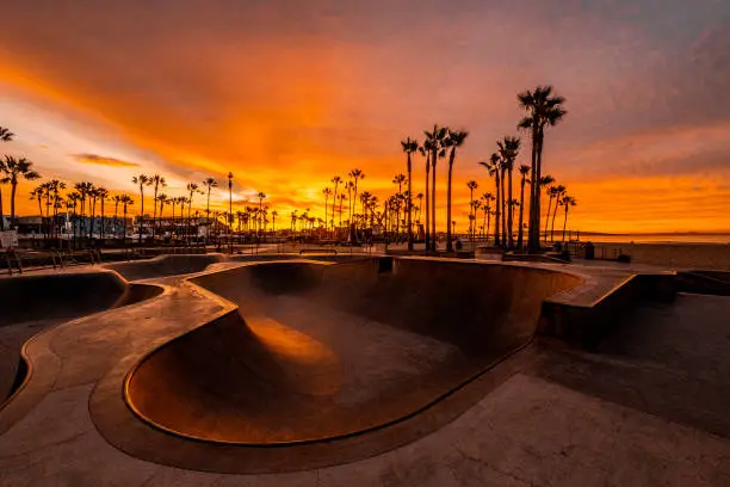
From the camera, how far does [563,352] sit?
775 cm

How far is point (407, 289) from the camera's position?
728 inches

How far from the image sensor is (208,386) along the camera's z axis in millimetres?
7629

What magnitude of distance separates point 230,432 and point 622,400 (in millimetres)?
7587

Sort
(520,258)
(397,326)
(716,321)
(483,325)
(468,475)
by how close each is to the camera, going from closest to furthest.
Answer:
(468,475) < (716,321) < (483,325) < (397,326) < (520,258)

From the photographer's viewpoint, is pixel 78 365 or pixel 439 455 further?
pixel 78 365

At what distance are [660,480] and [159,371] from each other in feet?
27.7

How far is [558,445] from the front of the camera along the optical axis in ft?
14.0

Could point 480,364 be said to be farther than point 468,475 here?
Yes

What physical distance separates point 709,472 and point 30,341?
1323cm

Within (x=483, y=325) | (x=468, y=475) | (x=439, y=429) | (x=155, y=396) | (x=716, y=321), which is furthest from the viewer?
(x=483, y=325)

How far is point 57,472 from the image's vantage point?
3576 mm

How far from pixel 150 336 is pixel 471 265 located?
46.2ft

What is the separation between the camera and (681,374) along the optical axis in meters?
6.54

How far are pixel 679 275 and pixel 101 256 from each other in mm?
56012

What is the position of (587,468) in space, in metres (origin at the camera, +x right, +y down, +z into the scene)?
(2.79, 2.82, 3.85)

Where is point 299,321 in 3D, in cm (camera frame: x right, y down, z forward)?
(-369, 444, 1744)

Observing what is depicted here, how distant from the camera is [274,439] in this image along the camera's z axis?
270 inches

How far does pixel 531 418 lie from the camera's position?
16.1ft

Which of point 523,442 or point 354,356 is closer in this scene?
point 523,442

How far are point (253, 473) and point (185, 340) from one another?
5229 millimetres

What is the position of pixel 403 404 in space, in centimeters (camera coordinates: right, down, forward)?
(117, 484, 925)

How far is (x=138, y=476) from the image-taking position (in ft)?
11.7
